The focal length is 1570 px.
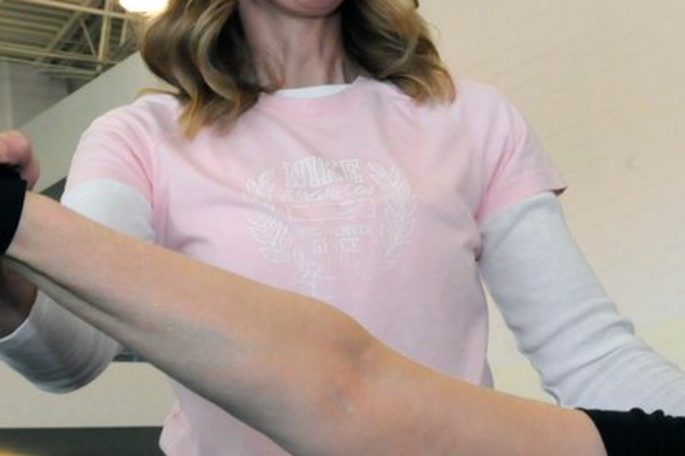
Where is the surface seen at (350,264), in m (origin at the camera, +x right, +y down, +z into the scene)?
(0.01, 0.03, 1.51)

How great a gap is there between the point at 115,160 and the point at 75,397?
1126 centimetres

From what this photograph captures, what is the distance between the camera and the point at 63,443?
13313mm

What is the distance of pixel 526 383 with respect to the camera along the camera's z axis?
424 inches

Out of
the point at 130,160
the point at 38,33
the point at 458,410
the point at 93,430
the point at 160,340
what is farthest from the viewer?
the point at 38,33

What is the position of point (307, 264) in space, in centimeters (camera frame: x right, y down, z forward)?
(-3, 3, 150)

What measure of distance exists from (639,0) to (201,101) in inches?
335

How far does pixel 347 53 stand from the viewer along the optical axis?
176cm

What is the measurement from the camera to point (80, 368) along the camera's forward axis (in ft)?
4.73

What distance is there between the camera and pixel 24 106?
17.0m

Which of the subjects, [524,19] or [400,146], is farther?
[524,19]

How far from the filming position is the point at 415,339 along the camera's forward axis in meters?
1.50

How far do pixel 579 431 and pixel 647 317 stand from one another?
8.35 meters

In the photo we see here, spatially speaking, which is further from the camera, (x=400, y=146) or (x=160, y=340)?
(x=400, y=146)

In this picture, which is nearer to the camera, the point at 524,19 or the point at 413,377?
the point at 413,377

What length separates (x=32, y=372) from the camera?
1401 mm

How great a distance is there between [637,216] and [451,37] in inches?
97.7

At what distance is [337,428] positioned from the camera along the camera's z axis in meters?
1.15

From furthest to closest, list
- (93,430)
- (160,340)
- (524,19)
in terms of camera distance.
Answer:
(93,430), (524,19), (160,340)

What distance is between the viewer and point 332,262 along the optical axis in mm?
1502

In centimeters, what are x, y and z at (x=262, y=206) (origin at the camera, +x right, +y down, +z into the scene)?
(-8, -2, 153)

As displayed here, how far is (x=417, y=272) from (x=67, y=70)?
1602 centimetres

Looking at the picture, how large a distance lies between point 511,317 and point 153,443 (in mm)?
12619
